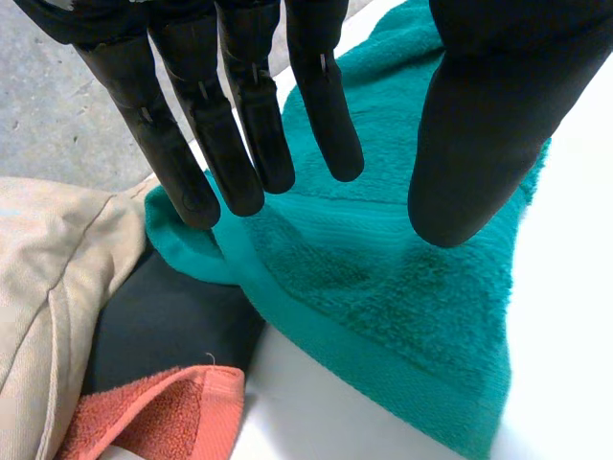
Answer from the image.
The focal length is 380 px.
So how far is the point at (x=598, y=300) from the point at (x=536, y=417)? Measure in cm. 5.3cm
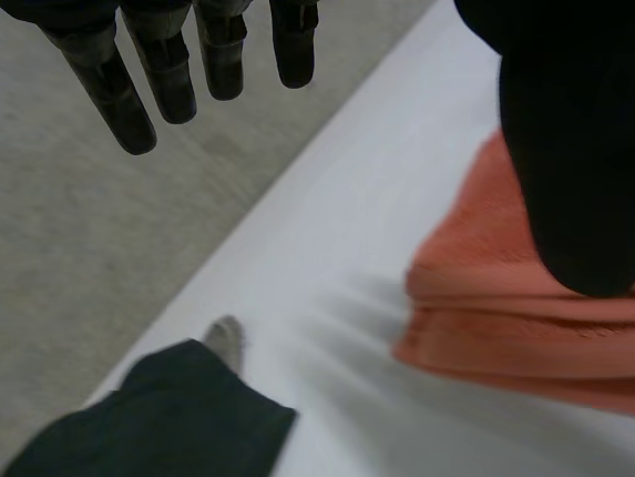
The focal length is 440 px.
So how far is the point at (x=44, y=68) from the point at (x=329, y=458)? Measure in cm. 59.5cm
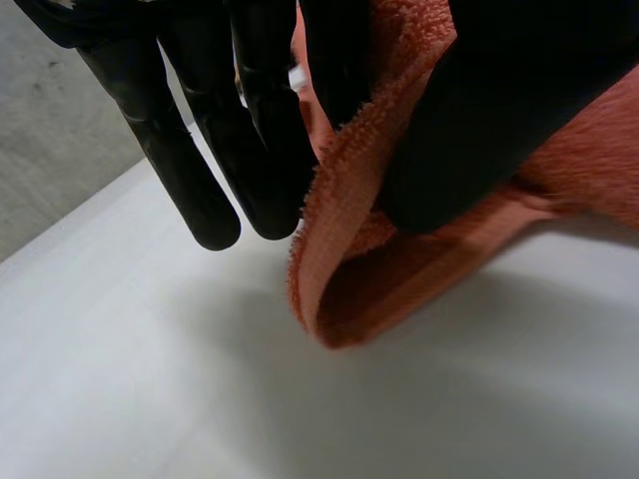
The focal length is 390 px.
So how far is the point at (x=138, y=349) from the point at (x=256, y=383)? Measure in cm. 7.3cm
